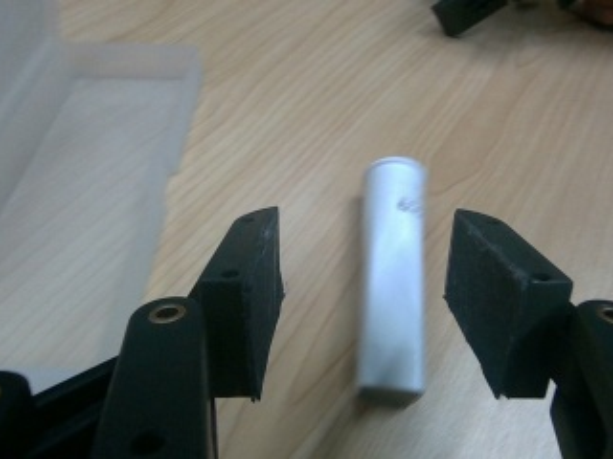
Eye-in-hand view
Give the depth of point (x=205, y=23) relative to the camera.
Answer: ~27.2 cm
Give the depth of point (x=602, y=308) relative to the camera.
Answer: ~6.6 cm
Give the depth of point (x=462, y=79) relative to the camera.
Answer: ~23.9 cm
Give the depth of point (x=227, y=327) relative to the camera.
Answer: ~7.3 cm
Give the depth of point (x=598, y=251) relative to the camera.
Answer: ~17.0 cm
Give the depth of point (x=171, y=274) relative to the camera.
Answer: ~16.4 cm
